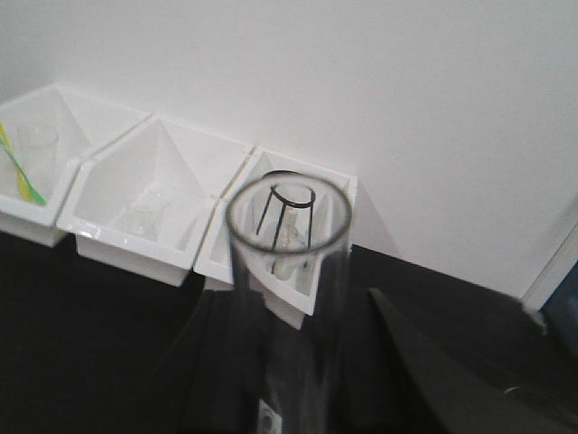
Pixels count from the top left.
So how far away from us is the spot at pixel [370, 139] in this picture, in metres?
0.623

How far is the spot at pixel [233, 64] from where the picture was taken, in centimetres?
60.7

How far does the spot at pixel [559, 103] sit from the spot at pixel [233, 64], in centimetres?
41.6

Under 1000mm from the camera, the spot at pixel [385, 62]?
Yes

